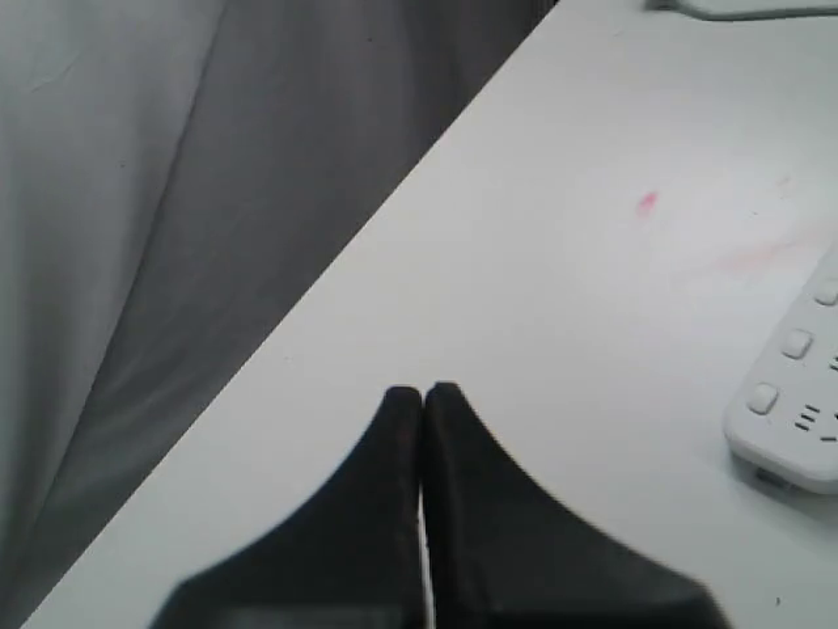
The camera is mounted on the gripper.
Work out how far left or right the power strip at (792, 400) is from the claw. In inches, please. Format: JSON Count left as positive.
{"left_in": -8.7}
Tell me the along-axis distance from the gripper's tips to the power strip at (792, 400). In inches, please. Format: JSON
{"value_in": 9.3}
